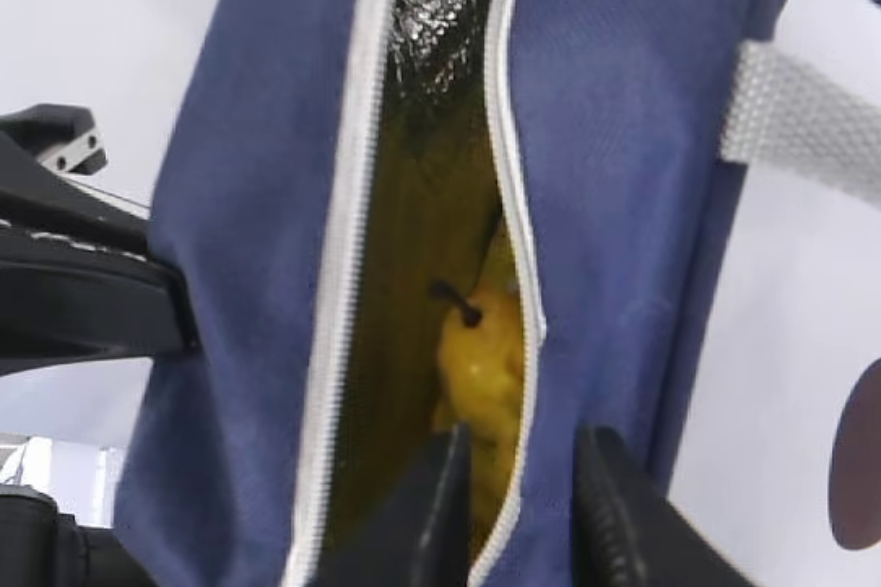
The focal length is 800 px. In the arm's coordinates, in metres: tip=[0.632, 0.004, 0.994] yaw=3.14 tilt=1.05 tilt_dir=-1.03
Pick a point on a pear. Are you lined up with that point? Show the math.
Pear: pixel (485, 358)
Where the gripper would land if lowered straight down: (789, 541)
Offset right in the image ≈ -0.052 m
Offset up in the image ≈ 0.047 m
Image right, in the arm's axes = (cos(yaw), sin(yaw)) = (cos(3.14), sin(3.14)) = (-1.000, 0.002)
Image up, in the arm's axes = (-sin(yaw), cos(yaw)) = (-0.002, -1.000)
Move = offset right × image right + offset up × image up = -0.052 × (-1.000, 0.002) + 0.047 × (-0.002, -1.000) = (0.052, -0.047) m
Target = tip + move = (0.632, 0.004) + (0.052, -0.047) = (0.684, -0.043) m
Length of the move = √(0.052² + (-0.047)²) = 0.070 m
Lined up (within 0.02 m)? 0.070 ≥ 0.02, so no
